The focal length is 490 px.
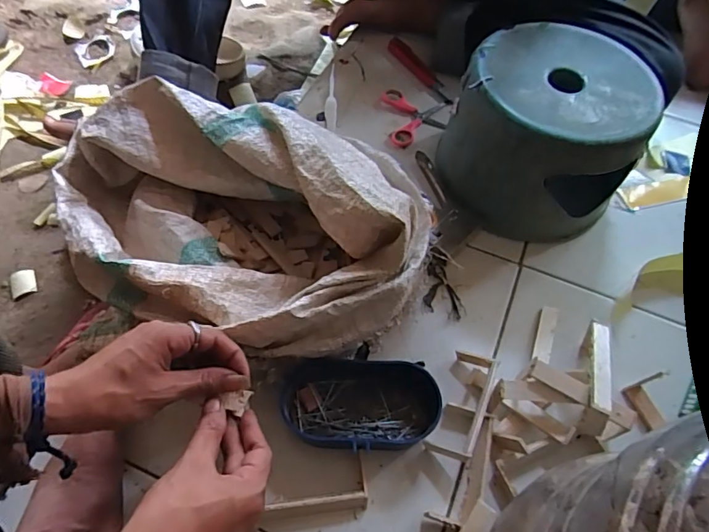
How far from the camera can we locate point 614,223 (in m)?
0.665

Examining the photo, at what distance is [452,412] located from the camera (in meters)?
0.522

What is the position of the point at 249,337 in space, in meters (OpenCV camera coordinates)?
(-0.095, 0.064, 0.443)

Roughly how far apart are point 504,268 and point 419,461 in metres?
0.267

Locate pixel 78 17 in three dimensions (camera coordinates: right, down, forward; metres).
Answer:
(-0.589, -0.530, 1.046)

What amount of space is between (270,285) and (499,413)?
11.00 inches

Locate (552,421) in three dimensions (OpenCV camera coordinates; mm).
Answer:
(204, 160, 504)

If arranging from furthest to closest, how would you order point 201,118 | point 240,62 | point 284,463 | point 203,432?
1. point 240,62
2. point 201,118
3. point 284,463
4. point 203,432

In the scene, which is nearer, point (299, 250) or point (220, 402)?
point (220, 402)

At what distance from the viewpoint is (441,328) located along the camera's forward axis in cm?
57.9

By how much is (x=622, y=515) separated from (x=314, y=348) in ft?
0.930

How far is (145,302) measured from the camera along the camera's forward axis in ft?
1.600

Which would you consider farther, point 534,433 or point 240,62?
point 240,62

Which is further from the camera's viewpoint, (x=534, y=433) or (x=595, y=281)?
(x=595, y=281)

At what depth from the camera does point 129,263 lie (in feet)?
1.511

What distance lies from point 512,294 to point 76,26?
3.448 feet

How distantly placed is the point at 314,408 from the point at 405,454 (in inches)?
4.16

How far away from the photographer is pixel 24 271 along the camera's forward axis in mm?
728

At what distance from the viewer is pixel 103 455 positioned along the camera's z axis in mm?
436

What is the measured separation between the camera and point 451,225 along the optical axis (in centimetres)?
63.2

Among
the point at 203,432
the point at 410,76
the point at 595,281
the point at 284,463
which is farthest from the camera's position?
the point at 410,76

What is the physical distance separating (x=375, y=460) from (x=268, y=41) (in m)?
0.855

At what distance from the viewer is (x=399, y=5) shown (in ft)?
2.792
